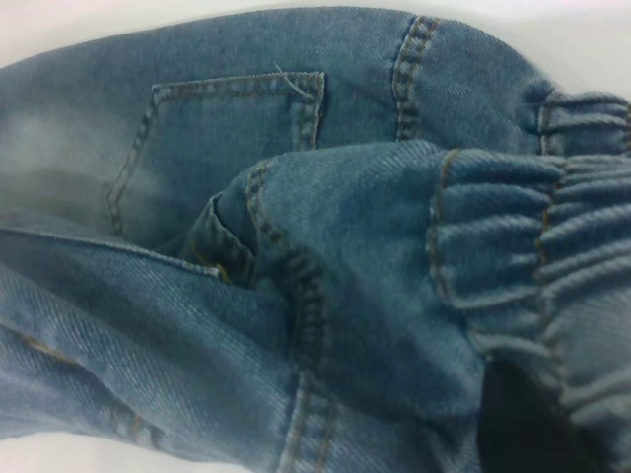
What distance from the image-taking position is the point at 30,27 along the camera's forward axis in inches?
17.68

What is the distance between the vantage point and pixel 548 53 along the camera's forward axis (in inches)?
9.37

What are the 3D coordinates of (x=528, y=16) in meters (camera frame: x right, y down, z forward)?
(0.088, -0.091, 0.243)

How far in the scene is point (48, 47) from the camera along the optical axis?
0.433 meters

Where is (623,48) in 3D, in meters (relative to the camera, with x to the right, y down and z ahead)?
(0.115, -0.071, 0.223)

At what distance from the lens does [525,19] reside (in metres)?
0.244

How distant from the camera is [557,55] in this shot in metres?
0.236

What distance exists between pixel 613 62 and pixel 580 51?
0.043 feet

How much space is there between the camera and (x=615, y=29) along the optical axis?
0.737ft

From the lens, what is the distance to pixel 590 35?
23.0 cm

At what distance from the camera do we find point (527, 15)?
243mm

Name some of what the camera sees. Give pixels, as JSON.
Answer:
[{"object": "back pocket", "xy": [227, 138]}, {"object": "gathered band", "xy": [551, 247]}]
